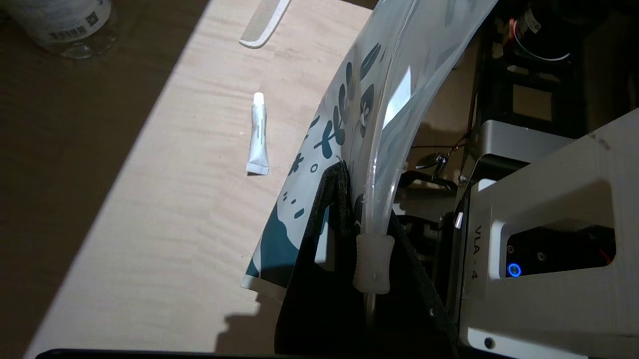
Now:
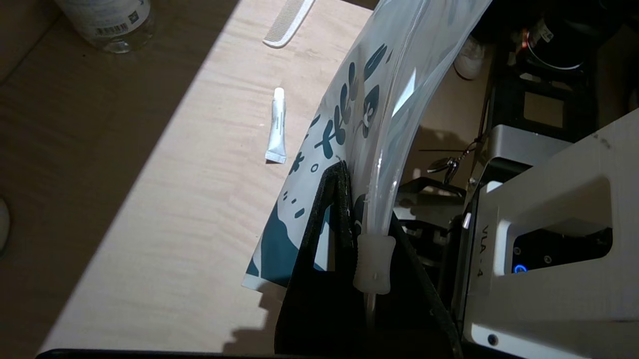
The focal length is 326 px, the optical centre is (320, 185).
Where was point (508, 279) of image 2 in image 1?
[505, 284]
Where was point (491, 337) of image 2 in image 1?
[488, 340]
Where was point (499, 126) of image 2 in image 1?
[489, 122]
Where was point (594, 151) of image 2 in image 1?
[592, 152]
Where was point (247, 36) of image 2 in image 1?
[222, 36]
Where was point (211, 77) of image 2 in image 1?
[184, 82]
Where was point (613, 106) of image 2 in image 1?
[600, 97]
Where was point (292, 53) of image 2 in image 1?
[271, 53]
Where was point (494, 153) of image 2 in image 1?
[484, 150]
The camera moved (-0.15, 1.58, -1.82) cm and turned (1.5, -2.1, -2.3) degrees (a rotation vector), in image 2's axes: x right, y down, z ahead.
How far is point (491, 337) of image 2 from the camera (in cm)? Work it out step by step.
Same point in image 1: (488, 340)
Lens distortion: small
Without the rotation = (488, 340) rotated by (-1.5, 2.1, 2.3) degrees = (499, 361)
Parallax in y = 361 - 337 = 24 px
Pixels from centre = 361 - 185 = 176 px
Depth = (focal length * move down - pixels from centre * move ahead) / parallax = (326 * 1.58 - 176 * (-1.82)) / 24 = (515.08 - (-320.32)) / 24 = 835.4 / 24 = 34.8 cm
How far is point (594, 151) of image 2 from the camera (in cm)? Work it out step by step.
Same point in image 1: (592, 152)
Lens distortion: small
Without the rotation = (592, 152) rotated by (-1.5, 2.1, 2.3) degrees = (613, 171)
Parallax in y = 171 - 151 = 20 px
Pixels from centre = 171 - 185 = -14 px
Depth = (focal length * move down - pixels from centre * move ahead) / parallax = (326 * 1.58 - (-14) * (-1.82)) / 20 = (515.08 - 25.48) / 20 = 489.6 / 20 = 24.5 cm
